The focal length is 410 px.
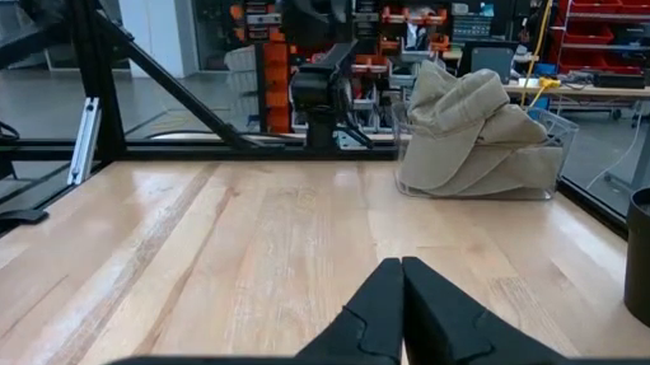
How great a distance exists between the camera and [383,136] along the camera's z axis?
0.787m

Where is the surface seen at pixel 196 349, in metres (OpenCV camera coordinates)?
(-0.096, 0.125, 0.311)

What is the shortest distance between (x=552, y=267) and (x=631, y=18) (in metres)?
4.017

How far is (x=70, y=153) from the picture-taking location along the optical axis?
735 millimetres

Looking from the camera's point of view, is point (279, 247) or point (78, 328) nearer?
point (78, 328)

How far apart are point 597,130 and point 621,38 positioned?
79.5 cm

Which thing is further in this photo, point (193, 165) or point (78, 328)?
point (193, 165)

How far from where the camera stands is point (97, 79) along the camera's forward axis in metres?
0.685

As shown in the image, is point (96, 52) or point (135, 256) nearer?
point (135, 256)

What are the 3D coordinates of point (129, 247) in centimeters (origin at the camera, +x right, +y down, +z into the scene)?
(-21.1, 7.1, 46.1)

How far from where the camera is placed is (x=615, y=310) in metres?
0.336

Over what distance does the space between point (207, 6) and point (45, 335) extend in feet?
15.942

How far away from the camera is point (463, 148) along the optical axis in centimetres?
54.8

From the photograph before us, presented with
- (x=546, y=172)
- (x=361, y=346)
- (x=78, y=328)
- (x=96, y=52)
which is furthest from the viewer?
(x=96, y=52)

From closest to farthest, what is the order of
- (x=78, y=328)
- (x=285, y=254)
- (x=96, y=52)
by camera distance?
(x=78, y=328) < (x=285, y=254) < (x=96, y=52)

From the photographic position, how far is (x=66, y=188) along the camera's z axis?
2.057ft

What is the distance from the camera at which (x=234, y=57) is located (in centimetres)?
257.5

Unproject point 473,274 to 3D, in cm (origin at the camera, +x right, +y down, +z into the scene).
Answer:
(14.9, 9.1, 39.8)

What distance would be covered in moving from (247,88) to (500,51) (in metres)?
1.486

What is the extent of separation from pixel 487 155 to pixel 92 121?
0.600 metres

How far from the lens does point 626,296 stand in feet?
1.113

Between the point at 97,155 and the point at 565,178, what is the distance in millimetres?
748

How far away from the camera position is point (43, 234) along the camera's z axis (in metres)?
0.492
